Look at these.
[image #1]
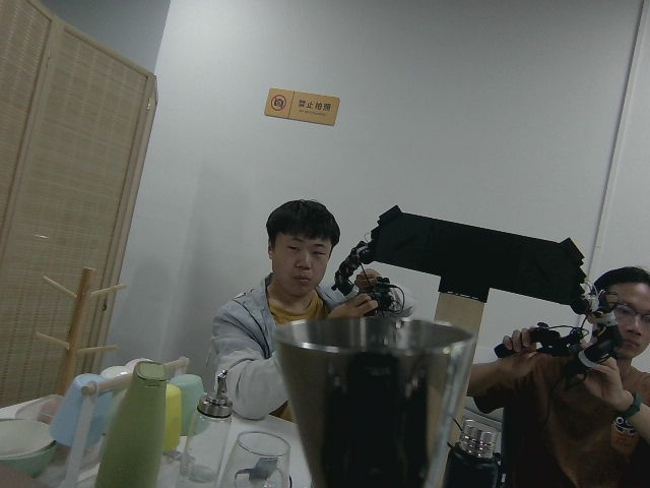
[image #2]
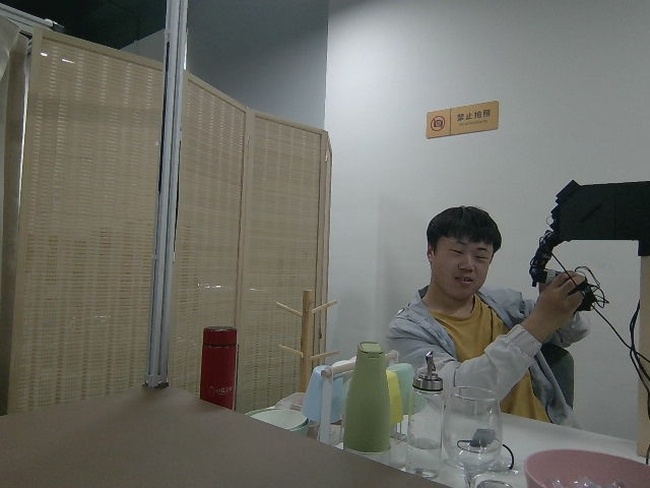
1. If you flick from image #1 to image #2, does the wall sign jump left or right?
right
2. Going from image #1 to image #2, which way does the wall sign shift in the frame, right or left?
right
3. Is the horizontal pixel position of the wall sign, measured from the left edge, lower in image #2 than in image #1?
no
